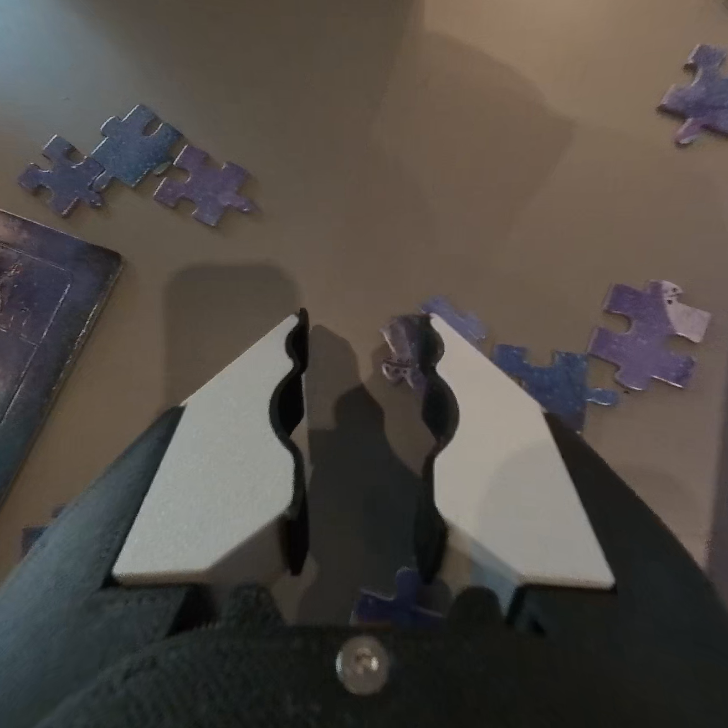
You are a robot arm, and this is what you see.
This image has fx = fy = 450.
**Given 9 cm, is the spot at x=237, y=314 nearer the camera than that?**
No

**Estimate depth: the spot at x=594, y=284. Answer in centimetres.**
15.3 cm

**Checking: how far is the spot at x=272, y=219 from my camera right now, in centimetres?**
17.4 cm

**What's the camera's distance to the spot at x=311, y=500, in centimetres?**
15.1 cm

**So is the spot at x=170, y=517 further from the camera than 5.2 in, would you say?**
No

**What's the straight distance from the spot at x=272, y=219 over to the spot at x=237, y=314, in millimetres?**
40 mm

